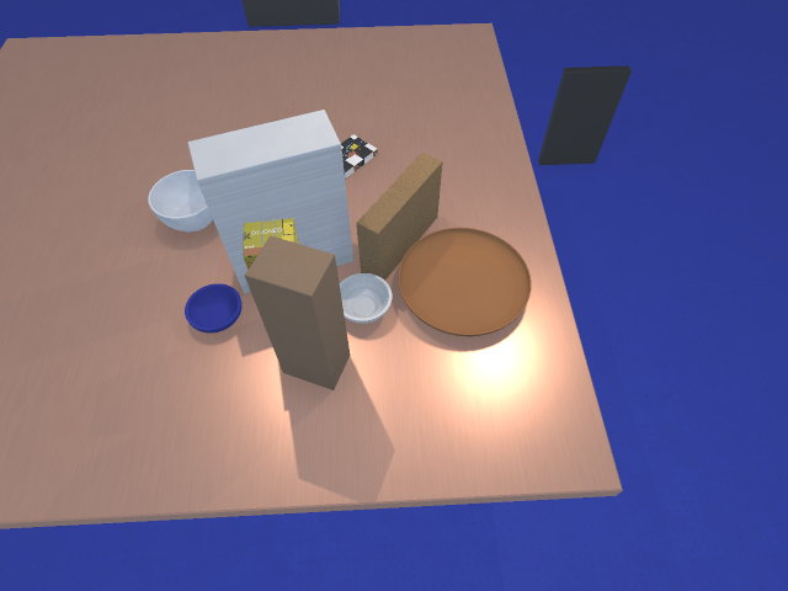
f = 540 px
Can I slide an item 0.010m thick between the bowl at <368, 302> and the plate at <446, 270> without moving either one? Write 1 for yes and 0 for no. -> 1
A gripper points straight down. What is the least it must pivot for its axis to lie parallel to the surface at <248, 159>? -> About 89 degrees
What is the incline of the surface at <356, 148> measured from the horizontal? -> About 0 degrees
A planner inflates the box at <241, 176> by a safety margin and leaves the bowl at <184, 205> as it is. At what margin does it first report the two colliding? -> About 0.068m
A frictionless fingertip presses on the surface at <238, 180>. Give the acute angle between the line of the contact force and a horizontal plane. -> About 0 degrees
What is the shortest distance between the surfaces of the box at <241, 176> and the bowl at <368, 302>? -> About 0.048m
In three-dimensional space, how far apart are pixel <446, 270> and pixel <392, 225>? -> About 0.133m
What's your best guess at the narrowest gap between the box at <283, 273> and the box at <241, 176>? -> About 0.108m
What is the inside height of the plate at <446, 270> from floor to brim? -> About 0.020m
